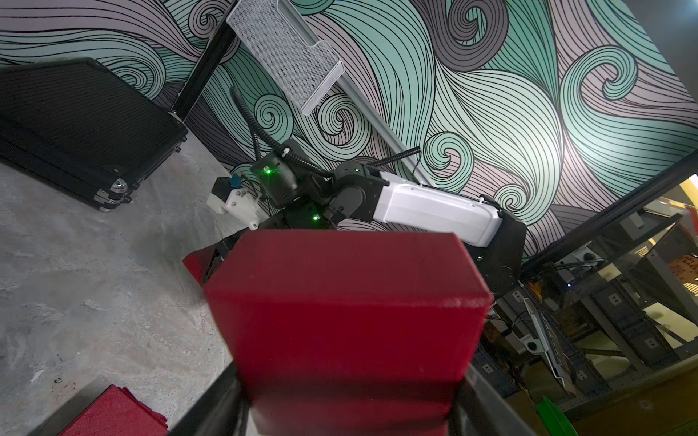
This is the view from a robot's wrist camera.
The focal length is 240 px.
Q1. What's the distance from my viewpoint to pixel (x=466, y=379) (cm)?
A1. Approximately 7.6 cm

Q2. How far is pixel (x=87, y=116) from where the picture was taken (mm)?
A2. Approximately 405 mm

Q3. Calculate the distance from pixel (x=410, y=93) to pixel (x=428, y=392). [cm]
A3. Approximately 68.2 cm

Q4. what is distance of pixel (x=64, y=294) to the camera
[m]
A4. Approximately 0.296 m

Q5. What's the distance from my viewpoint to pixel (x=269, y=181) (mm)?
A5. Approximately 312 mm

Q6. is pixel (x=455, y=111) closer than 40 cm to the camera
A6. No

